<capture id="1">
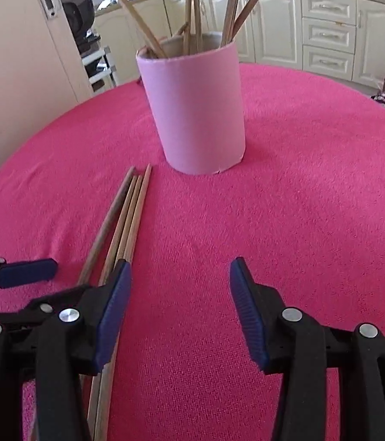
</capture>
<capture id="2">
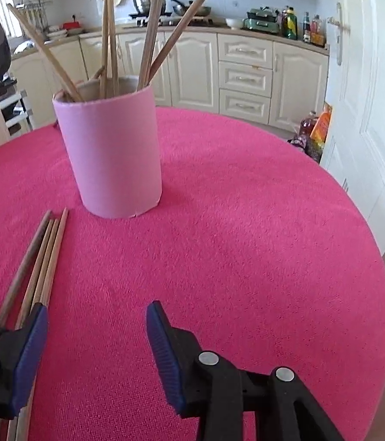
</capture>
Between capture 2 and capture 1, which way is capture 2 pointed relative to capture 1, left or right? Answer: Right.
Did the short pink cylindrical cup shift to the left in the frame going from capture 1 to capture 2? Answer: Yes.
